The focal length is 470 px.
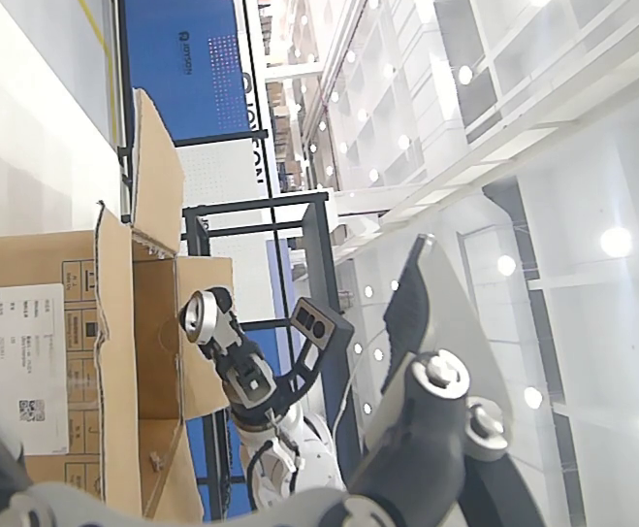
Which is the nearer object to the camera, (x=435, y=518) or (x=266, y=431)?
(x=435, y=518)

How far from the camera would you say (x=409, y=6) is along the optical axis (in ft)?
16.539

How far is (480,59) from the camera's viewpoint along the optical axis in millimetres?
5115

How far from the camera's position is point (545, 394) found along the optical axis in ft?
17.353

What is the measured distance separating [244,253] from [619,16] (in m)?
3.777

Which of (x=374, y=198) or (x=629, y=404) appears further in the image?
(x=374, y=198)

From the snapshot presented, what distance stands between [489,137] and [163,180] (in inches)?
194.78

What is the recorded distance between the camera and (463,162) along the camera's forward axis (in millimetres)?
5133

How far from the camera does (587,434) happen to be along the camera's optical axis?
5.058m

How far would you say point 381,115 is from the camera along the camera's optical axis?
5934 millimetres

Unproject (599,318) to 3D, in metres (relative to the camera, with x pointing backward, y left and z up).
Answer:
(-4.922, -2.473, -0.479)

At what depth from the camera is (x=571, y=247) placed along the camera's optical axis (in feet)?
16.523

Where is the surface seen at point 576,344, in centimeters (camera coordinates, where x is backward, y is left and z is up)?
(-508.2, -234.6, -73.3)

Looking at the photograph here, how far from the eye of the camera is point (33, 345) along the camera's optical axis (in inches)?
12.70

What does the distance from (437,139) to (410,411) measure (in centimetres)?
575.5

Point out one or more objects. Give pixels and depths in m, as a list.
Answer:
- box (6, 323): 0.319 m

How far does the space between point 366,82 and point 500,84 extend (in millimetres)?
1500

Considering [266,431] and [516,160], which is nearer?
[266,431]
